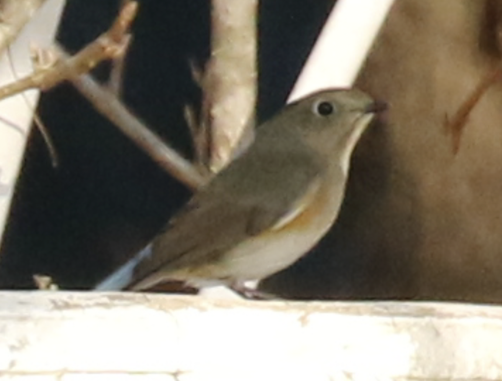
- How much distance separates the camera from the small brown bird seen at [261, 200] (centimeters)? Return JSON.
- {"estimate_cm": 64.8}
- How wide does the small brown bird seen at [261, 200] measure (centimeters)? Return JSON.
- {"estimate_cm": 4.2}
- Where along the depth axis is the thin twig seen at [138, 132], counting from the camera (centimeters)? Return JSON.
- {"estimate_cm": 71.6}
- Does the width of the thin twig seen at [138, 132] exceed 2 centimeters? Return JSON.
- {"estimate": false}
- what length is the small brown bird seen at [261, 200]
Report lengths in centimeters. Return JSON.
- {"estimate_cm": 12.3}
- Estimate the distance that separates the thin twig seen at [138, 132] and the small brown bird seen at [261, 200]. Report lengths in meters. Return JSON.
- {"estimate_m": 0.088}
